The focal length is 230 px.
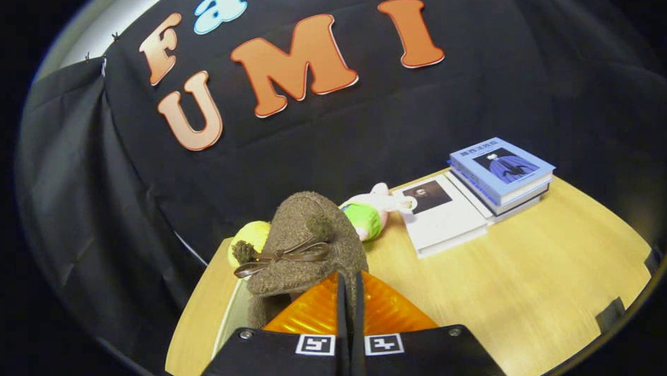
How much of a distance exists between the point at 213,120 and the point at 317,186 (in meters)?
0.48

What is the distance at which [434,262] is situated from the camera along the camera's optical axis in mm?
420

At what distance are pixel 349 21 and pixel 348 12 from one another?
0.04 m

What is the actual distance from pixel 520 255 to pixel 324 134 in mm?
678

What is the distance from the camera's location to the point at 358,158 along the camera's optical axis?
0.79 meters

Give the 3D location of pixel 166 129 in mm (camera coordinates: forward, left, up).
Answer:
(747, 695, 260)

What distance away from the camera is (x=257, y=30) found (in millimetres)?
570

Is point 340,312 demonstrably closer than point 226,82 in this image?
Yes

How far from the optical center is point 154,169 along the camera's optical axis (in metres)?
0.84

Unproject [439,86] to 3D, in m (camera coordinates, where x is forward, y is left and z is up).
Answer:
(0.647, -0.349, 0.388)

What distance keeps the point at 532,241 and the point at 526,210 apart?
109mm

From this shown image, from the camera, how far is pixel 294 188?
2.792 ft

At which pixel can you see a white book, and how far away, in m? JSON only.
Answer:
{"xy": [440, 212], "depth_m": 0.497}

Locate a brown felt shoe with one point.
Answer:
[306,245]

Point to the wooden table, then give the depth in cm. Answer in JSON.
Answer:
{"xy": [529, 281], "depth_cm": 26.2}

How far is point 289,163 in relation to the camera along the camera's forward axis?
0.80m

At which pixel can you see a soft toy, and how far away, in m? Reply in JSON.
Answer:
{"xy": [367, 212], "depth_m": 0.501}

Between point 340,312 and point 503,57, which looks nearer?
point 340,312

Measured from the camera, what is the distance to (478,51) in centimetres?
55.8

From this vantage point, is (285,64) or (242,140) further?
(242,140)

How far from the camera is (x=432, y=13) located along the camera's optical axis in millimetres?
511
